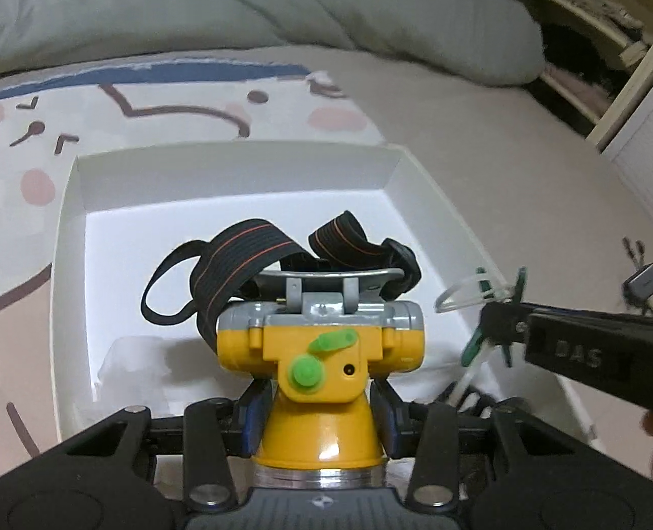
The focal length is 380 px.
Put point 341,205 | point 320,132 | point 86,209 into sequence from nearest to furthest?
point 86,209 → point 341,205 → point 320,132

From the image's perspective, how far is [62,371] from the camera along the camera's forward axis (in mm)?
135

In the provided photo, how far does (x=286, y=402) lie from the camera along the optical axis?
10.8 centimetres

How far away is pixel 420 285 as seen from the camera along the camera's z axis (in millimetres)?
293

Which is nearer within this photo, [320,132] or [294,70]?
[320,132]

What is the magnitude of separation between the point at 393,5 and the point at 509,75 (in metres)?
0.426

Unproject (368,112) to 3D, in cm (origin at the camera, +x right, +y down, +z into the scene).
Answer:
(5.8, -21.6, 50.1)

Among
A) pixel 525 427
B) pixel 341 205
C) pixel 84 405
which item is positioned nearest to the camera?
pixel 525 427

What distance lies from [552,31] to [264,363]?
4.866 feet

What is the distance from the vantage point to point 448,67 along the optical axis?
2.532 feet

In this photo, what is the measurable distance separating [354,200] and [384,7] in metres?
0.551

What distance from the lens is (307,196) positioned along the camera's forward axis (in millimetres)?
318

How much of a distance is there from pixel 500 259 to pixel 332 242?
1.011 feet

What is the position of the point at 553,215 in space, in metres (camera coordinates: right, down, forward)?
(0.348, -0.083, 0.505)

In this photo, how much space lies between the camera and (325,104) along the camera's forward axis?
0.418 meters

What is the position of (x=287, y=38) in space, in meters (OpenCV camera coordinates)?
(-0.066, -0.404, 0.584)

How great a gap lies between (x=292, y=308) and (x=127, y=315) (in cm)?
13.9

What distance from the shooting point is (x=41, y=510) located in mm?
41

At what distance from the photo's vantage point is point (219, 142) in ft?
0.840

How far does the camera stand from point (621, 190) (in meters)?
0.798

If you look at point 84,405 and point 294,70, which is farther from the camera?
point 294,70

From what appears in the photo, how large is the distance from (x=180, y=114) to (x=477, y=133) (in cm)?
48.3

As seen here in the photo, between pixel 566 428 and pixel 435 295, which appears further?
pixel 435 295
